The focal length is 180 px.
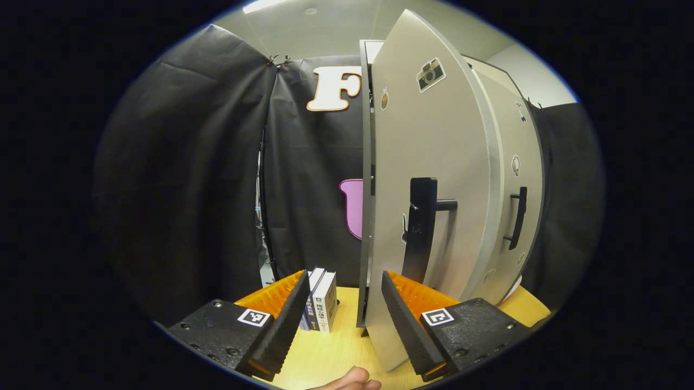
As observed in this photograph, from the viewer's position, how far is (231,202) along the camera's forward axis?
544mm

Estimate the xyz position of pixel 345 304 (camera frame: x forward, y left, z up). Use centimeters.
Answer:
(64.7, 0.8, -54.9)

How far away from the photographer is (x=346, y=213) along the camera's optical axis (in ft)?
2.353

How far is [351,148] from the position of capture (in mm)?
671

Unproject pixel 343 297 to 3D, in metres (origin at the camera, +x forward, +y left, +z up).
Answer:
(0.711, 0.016, -0.545)

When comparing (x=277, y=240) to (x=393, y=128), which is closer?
(x=393, y=128)

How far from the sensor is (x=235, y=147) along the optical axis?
51.8 centimetres

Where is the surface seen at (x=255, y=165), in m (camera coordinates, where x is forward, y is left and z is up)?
(0.633, 0.378, 0.152)

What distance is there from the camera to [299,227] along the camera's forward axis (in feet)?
2.408

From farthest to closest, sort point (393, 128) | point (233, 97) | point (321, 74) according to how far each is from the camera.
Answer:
point (321, 74) > point (233, 97) > point (393, 128)

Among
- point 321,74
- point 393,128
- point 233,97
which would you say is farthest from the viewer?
point 321,74

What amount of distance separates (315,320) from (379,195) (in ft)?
1.710

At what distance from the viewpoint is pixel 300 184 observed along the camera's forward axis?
2.325 ft

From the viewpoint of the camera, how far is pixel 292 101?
65.4 centimetres

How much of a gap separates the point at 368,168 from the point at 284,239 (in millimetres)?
579

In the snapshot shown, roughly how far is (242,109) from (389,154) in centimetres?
60.8

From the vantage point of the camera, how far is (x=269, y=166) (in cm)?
67.8

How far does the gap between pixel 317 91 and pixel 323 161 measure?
14.73 inches

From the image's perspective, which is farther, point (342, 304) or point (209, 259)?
point (342, 304)

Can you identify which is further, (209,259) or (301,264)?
(301,264)

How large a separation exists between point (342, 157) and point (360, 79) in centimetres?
43.3

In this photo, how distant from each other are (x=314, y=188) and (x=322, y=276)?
1.291ft

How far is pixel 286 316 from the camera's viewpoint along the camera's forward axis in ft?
0.239
